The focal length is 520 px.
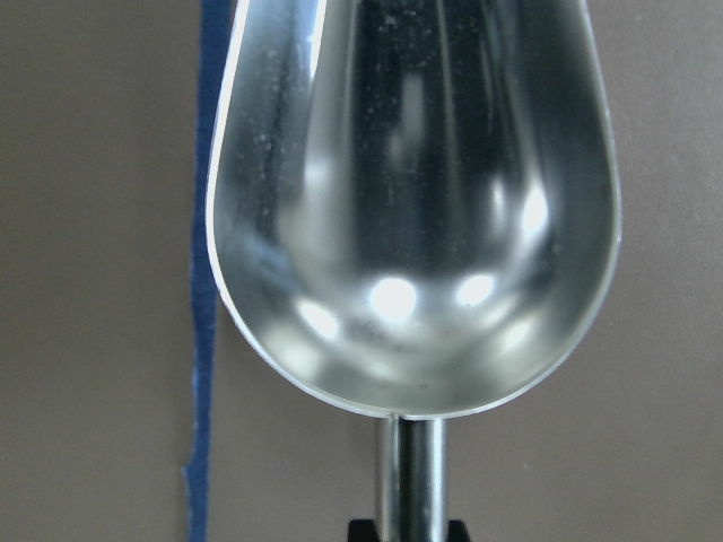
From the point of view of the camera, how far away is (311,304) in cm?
14.6

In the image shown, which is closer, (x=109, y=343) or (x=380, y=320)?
(x=380, y=320)

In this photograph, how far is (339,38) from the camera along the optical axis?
0.501 ft

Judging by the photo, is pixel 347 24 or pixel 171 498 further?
pixel 171 498

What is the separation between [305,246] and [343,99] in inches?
1.80

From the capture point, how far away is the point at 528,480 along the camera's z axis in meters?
0.198

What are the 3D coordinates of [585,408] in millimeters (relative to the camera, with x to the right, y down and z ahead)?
(82, 51, 193)

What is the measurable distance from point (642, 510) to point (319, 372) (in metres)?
0.150

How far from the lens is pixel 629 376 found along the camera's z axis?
19.1cm

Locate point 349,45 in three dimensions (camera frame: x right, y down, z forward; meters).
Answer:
(-0.004, -0.066, 0.153)

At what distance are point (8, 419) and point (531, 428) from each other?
19.4cm

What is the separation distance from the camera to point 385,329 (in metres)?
0.145

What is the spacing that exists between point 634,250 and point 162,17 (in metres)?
0.179

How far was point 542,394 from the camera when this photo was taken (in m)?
0.192

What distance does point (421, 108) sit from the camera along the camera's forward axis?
0.514 ft

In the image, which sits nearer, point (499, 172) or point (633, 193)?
point (499, 172)

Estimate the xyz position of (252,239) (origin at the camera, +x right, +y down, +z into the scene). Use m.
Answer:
(-0.031, -0.008, 0.145)

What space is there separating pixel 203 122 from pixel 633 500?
21.1 cm

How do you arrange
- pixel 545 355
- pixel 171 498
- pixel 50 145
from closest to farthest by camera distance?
pixel 545 355 < pixel 50 145 < pixel 171 498

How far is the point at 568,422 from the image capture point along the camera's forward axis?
194 millimetres

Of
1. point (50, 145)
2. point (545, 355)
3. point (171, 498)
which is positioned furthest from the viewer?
point (171, 498)

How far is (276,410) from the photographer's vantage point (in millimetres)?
193

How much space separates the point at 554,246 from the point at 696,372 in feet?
0.285
